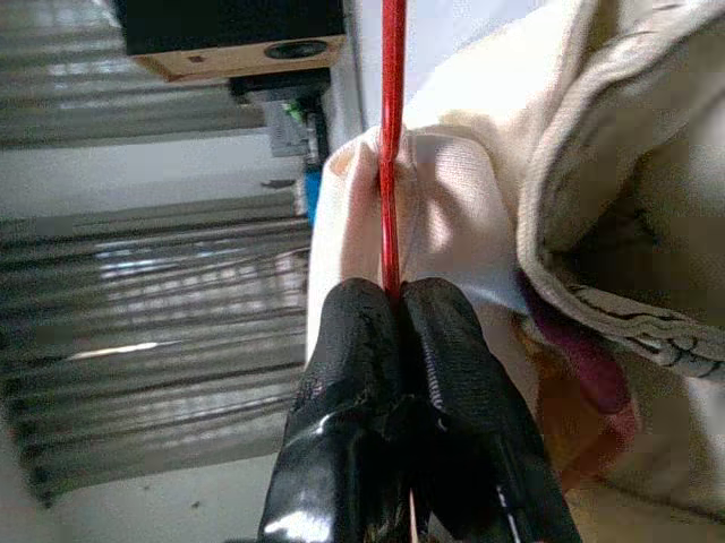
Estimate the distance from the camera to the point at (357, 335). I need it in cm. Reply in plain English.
7.0 cm.
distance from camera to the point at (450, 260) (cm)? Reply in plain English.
Its depth is about 11.9 cm.
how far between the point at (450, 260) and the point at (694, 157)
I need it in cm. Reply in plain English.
Around 6.0 cm.
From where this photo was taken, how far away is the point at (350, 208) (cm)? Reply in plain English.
Maybe 11.3 cm.
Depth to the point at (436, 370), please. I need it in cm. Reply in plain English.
Somewhere near 6.5 cm.
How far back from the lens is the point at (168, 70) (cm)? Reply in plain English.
Depth: 82.9 cm.
